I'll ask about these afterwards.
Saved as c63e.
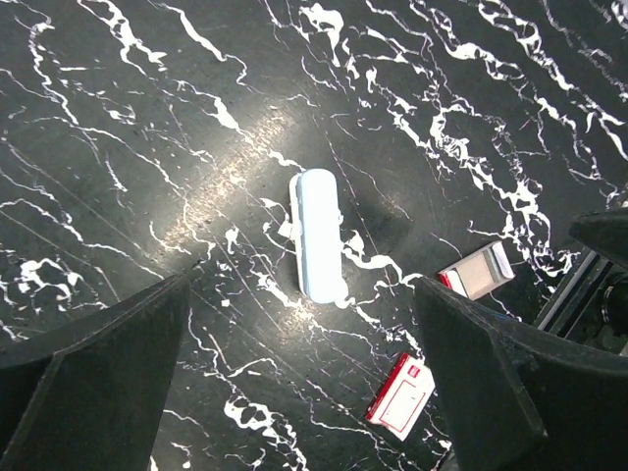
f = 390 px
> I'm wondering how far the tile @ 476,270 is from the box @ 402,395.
approx. 13.8 centimeters
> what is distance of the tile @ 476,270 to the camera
approx. 37.0 centimeters
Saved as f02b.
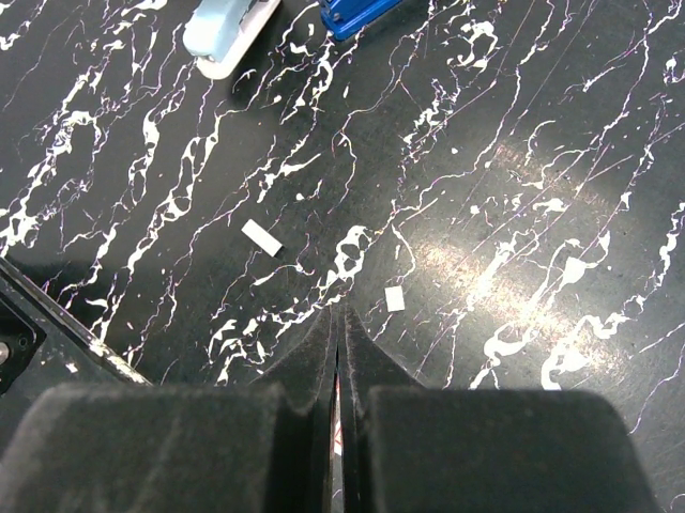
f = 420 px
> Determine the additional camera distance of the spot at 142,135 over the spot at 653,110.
approx. 8.3 centimeters
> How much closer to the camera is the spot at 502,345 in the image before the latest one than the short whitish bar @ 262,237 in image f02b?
25.2 centimeters
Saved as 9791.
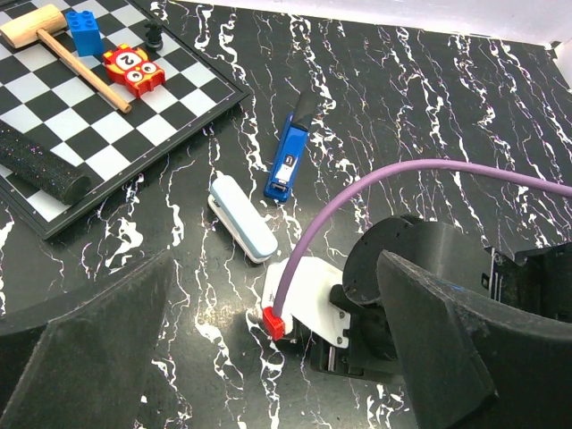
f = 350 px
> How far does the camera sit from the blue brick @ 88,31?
approx. 43.1 centimeters
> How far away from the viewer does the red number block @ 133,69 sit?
approx. 44.3 centimeters
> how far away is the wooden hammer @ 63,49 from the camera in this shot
approx. 43.4 centimeters
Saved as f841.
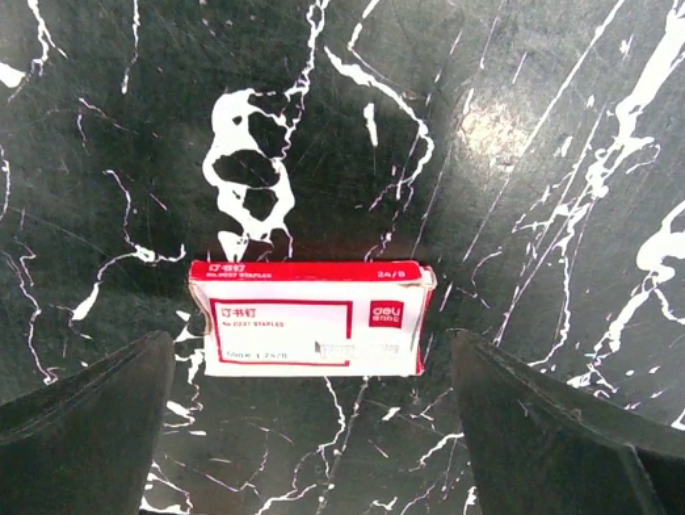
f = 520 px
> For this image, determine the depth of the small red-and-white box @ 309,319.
approx. 15.5 centimeters
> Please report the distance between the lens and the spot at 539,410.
approx. 9.3 centimeters
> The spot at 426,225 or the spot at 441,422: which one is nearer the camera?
the spot at 426,225
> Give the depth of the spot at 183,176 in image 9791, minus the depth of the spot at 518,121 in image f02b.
12.8 centimeters
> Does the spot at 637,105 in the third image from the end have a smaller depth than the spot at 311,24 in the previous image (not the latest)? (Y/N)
Y
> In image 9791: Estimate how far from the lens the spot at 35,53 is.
approx. 44.0 centimeters
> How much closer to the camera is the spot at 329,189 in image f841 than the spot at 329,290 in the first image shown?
15.4 centimeters
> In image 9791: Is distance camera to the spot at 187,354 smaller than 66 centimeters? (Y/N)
Y
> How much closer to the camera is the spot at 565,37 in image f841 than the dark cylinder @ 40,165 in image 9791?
22.4 centimeters
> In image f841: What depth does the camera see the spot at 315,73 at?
approx. 12.7 centimeters
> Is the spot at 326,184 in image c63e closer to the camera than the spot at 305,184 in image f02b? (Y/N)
Y
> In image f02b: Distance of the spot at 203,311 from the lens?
approx. 34.3 centimeters
